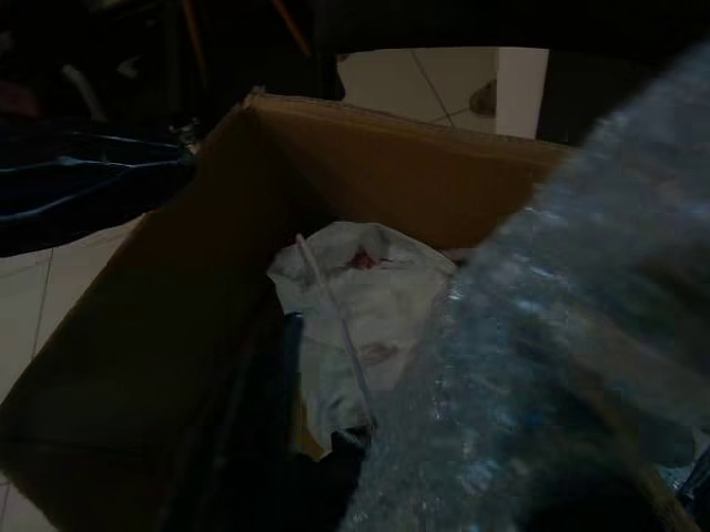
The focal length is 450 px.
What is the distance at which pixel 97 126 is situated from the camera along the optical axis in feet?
0.360

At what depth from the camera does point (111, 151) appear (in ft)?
0.344

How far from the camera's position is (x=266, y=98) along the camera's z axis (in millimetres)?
357

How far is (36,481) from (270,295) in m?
0.239

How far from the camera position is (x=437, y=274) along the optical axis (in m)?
0.394

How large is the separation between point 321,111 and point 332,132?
0.69 inches

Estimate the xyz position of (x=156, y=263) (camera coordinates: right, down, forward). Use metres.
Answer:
(-0.151, 0.002, 0.343)

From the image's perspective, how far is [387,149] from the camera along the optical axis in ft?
1.068

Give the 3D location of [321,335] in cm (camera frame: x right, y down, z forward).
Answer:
(-3.0, 6.5, 39.5)

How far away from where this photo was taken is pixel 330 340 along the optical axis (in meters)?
0.389

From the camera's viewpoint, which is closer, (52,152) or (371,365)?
(52,152)

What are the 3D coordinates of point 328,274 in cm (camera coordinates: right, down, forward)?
(-2.5, 1.3, 42.0)

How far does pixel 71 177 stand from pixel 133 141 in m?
0.018

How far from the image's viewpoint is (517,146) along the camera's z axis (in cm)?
26.3

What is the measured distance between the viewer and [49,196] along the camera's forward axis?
0.323 feet

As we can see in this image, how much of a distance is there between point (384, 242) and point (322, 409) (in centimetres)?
16.0

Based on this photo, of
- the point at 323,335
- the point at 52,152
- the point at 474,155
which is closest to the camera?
the point at 52,152

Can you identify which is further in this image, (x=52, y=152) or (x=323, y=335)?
(x=323, y=335)

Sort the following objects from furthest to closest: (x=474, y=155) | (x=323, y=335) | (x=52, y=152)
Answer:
(x=323, y=335)
(x=474, y=155)
(x=52, y=152)

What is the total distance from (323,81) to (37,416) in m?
0.339

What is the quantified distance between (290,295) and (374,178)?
0.139 metres

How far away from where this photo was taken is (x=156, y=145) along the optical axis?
0.112 metres
